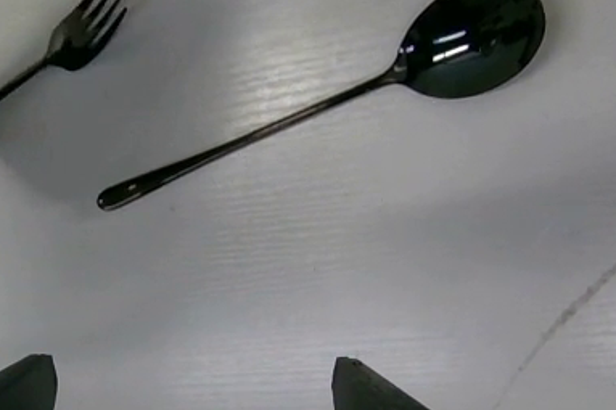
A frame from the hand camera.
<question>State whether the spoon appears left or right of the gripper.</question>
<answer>Easy: right.</answer>
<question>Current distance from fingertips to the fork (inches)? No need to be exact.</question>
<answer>The fingertips are 8 inches from the fork.</answer>
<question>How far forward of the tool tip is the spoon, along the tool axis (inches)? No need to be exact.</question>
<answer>Close to 5 inches.</answer>
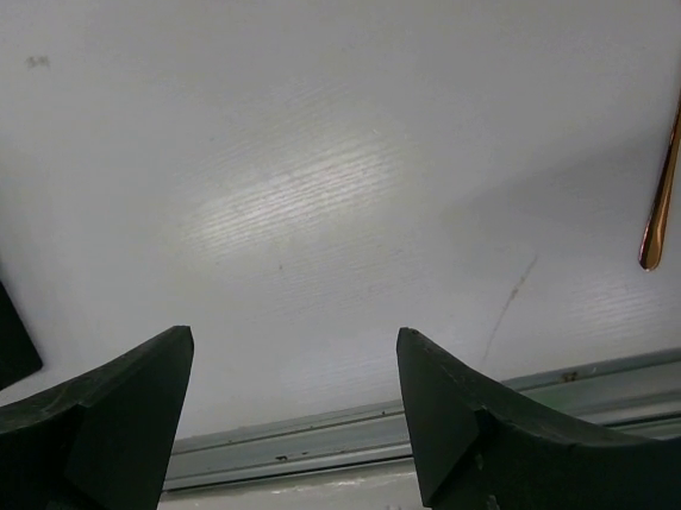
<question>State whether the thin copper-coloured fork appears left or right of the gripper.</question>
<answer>Easy: right.</answer>
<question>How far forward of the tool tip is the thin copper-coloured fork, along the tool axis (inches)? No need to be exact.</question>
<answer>Close to 5 inches.</answer>
